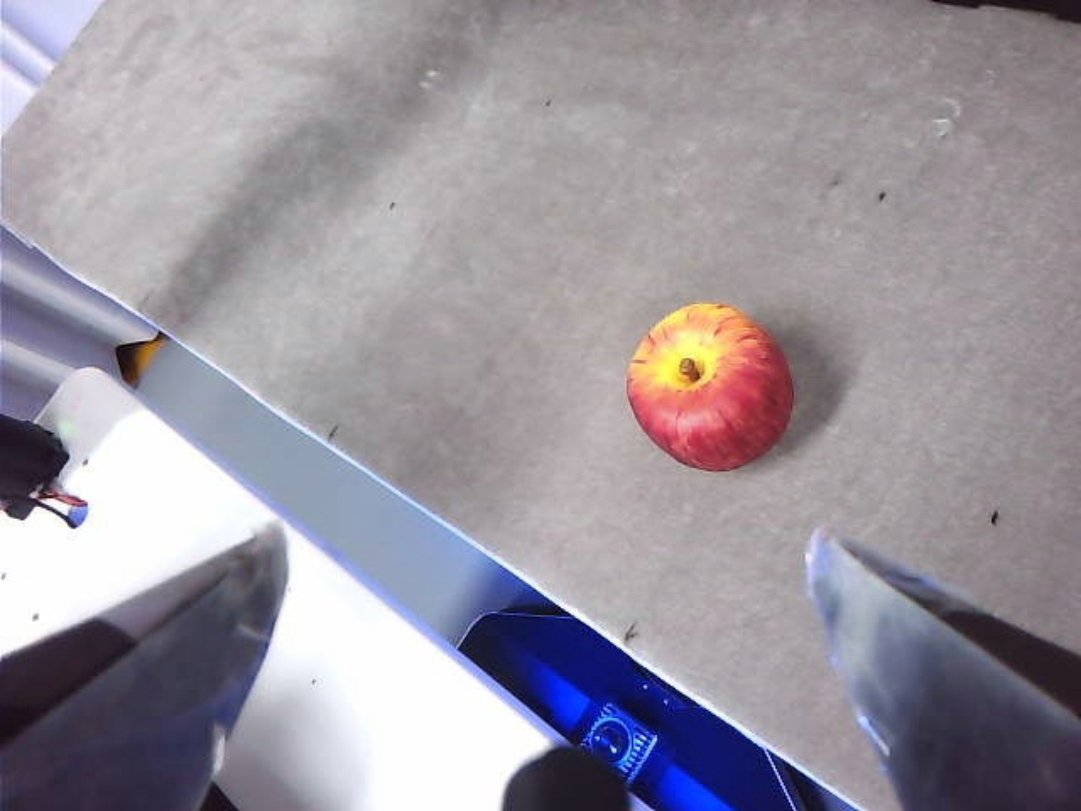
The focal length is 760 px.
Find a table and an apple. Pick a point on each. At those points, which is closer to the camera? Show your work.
Table: pixel (509, 222), depth ≈ 46.4 cm
Apple: pixel (710, 386), depth ≈ 31.4 cm
Compare the depths: 31.4 < 46.4
Closer: apple
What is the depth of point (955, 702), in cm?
9.5
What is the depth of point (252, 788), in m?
0.394
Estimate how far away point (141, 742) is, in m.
0.091
